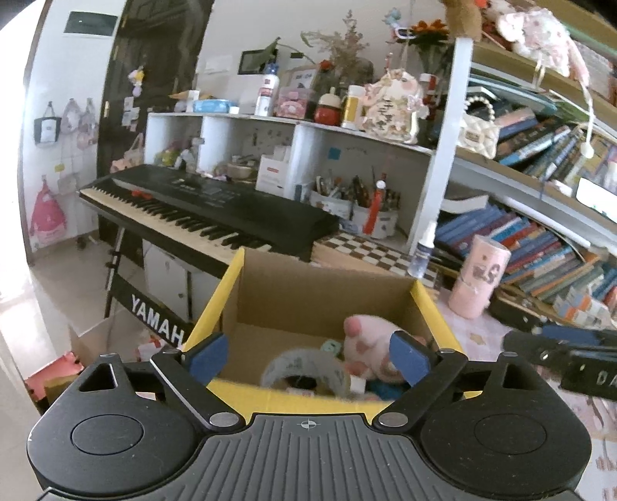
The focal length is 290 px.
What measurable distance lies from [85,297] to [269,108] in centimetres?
150.6

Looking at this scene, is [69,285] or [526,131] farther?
[69,285]

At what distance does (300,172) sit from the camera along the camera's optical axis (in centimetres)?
86.6

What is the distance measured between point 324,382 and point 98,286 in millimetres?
1783

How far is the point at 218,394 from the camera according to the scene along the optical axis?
0.165 metres

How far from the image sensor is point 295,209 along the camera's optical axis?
2.473 ft

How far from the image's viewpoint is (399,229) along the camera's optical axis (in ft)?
2.955

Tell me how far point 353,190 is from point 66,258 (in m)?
2.130

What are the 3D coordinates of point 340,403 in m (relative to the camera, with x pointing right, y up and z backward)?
(0.019, -0.087, -0.167)

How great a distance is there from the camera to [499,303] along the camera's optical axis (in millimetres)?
533

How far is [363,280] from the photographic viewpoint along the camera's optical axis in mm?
362

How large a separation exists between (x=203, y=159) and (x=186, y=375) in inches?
41.15

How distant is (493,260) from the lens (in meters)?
0.476

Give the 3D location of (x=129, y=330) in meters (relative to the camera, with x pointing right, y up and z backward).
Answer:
(-0.832, -0.297, -1.116)

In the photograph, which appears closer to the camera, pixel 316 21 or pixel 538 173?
pixel 538 173

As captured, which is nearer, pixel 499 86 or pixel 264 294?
pixel 264 294

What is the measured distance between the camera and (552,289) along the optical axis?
1.900 feet

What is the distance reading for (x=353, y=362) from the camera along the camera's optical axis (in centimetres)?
31.7

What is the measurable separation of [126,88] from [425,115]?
1.924 m

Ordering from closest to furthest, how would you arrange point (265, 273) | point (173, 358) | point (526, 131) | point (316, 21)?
point (173, 358), point (265, 273), point (526, 131), point (316, 21)

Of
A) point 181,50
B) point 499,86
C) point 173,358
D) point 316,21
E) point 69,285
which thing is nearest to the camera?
point 173,358

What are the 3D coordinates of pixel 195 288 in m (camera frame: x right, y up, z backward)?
(-0.485, -0.098, -1.150)

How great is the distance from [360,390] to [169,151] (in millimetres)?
1242
